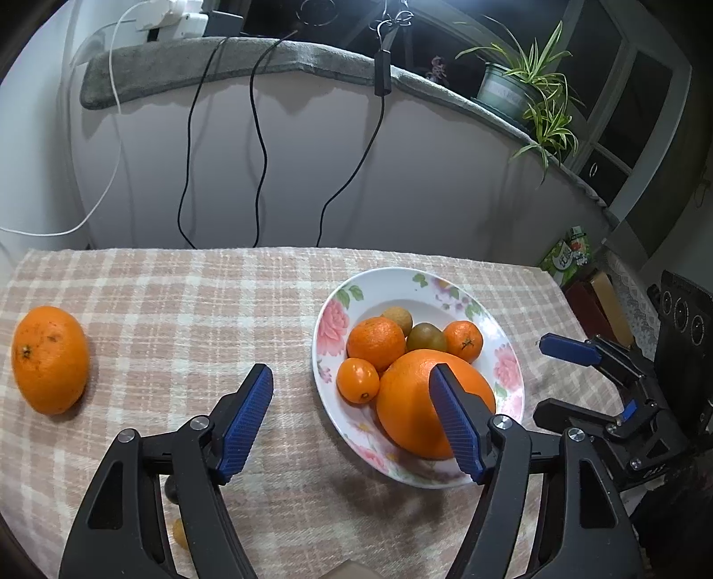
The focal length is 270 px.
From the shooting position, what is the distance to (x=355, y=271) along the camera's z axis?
0.881 feet

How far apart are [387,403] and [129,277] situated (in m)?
0.228

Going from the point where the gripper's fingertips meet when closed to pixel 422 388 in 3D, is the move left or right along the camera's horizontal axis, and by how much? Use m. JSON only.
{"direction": "right", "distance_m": 0.037}

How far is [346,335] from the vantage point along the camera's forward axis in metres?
0.192

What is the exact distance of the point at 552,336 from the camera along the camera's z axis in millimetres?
179

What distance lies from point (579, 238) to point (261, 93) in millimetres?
904

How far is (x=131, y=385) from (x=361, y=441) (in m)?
0.155

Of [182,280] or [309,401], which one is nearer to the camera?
[309,401]

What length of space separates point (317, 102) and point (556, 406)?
1.308ft

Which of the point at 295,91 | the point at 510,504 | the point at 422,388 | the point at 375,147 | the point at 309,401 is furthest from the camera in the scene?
the point at 375,147

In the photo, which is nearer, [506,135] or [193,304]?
[193,304]

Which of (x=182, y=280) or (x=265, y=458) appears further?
(x=182, y=280)

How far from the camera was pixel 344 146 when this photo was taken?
0.360m

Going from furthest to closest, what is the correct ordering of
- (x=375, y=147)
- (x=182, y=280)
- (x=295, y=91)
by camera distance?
1. (x=375, y=147)
2. (x=295, y=91)
3. (x=182, y=280)

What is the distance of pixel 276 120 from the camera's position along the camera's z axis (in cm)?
30.4

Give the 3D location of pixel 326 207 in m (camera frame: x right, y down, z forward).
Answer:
(-0.041, -0.149, 0.440)

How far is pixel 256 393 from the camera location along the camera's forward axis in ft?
0.320

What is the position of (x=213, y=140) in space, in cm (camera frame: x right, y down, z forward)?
(-18.9, -21.2, 29.6)

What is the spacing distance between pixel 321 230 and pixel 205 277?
0.289 meters

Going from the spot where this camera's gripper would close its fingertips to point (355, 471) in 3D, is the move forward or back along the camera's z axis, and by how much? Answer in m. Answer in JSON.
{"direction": "forward", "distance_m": 0.020}

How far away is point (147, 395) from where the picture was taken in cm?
13.5

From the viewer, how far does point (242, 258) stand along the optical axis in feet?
0.769

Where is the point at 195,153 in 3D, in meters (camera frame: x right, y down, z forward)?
(-0.218, -0.200, 0.300)

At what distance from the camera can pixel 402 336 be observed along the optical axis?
0.176 metres

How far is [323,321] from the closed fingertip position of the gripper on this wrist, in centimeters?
5.5

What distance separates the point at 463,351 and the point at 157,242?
48.4cm

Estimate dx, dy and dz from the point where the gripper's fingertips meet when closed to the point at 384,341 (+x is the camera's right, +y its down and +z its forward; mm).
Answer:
(21, -7, 38)
